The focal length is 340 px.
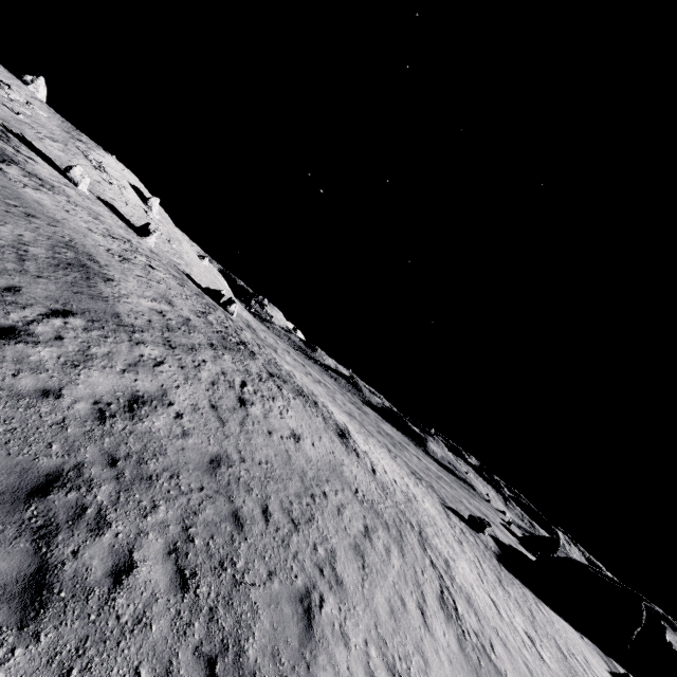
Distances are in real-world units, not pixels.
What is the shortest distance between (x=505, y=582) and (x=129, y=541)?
1133 inches

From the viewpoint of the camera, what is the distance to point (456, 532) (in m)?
26.3

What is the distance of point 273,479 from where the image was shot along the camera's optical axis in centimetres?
1085

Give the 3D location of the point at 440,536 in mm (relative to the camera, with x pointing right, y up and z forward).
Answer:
(6427, -12488, 21312)

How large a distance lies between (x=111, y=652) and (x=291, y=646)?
332 centimetres

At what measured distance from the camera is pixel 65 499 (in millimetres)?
5734

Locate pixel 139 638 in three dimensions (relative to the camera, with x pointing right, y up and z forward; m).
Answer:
(-2.85, -4.29, 4.84)

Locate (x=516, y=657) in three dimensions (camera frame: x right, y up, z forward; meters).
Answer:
(7.96, -14.24, 15.12)

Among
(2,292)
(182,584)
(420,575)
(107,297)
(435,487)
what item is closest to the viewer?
(182,584)

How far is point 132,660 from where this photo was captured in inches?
181

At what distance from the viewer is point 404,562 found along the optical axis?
13438 millimetres

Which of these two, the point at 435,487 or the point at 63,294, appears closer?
the point at 63,294

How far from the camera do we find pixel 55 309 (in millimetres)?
9773

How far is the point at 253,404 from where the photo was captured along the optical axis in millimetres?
14922

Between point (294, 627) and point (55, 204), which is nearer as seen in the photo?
point (294, 627)

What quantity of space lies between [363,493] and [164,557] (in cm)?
1147

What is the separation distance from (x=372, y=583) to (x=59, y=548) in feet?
28.2

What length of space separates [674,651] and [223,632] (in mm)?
65651

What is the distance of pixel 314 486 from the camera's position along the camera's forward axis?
503 inches

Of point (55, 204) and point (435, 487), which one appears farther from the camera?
point (435, 487)

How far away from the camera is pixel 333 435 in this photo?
21.4 metres

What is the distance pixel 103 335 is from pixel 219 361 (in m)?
6.51

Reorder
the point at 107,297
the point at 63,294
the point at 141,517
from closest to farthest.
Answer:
the point at 141,517
the point at 63,294
the point at 107,297
